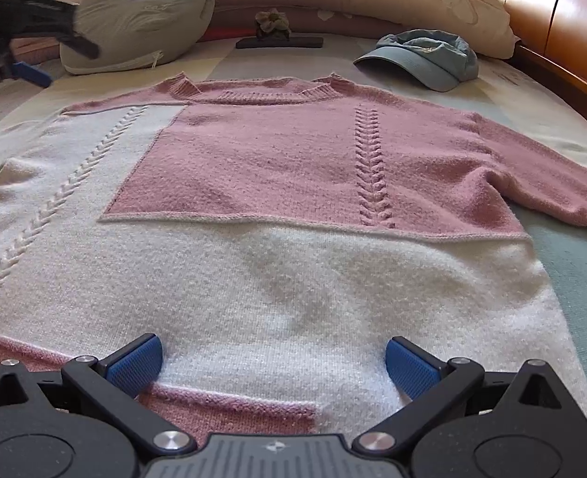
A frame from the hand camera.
The surface at (442,193) — depth?
22.9 cm

Guess how far the surface at (83,348) is from the lens.
13.2 cm

Which object has the greater depth, the surface at (158,80) or the surface at (506,74)?
the surface at (506,74)

From this vantage point, how far off is the surface at (457,179)?
23.7 cm

How far does the surface at (506,74) sit from the surface at (442,193)?
63.9 cm

